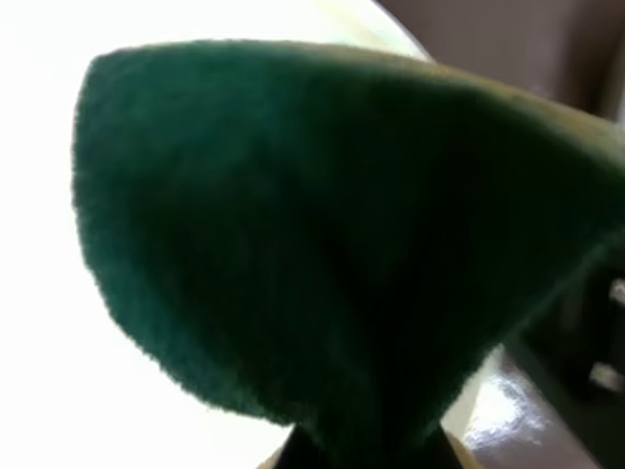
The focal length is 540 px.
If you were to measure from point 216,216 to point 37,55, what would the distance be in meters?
0.076

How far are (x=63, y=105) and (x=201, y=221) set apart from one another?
7.0cm

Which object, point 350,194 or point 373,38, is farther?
point 373,38

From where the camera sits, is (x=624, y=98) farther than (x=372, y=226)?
Yes

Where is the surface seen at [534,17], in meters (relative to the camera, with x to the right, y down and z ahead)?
(0.075, -0.073, 0.172)

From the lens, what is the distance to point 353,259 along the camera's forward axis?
0.226 feet

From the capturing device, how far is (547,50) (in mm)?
177

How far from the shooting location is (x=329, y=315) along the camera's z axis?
2.67 inches

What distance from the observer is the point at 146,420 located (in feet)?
0.456

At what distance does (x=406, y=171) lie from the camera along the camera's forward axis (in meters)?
0.068

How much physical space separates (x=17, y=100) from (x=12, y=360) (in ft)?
0.185

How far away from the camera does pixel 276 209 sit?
0.069m

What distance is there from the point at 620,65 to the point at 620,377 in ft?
0.449

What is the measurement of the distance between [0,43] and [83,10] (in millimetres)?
18

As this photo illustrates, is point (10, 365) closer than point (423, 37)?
Yes

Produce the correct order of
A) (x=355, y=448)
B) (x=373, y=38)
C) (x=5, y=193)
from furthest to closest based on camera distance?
(x=373, y=38)
(x=5, y=193)
(x=355, y=448)

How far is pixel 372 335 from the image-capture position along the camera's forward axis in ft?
0.227

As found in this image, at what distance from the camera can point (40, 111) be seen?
0.120 m

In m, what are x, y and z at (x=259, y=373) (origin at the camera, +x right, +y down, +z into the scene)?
(-0.006, 0.018, 0.069)

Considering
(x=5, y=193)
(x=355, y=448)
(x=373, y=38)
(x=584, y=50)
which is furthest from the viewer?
(x=584, y=50)

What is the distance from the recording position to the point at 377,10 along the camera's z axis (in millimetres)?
142

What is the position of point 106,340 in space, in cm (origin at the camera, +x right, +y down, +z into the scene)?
(-4.8, 2.5, 13.3)
